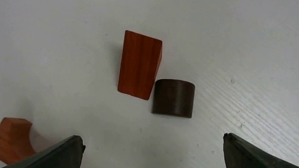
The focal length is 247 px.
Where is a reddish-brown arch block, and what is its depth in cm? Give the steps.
Pixel: (9, 139)
Edge pixels: (2, 162), (28, 120)
Apparent span = sqrt((28 - 2)^2 + (162 - 120)^2) = 49 px
True span: about 3.7 cm
Distance from the camera = focal length * true span / apparent span = 247 * 3.7 / 49 = 18.7 cm
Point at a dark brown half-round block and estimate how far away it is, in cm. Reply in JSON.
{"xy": [173, 97], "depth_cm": 20.1}
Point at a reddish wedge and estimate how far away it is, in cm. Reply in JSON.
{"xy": [140, 64], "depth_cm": 19.5}
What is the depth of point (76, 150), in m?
0.139
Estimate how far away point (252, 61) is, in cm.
22.1
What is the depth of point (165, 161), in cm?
21.2
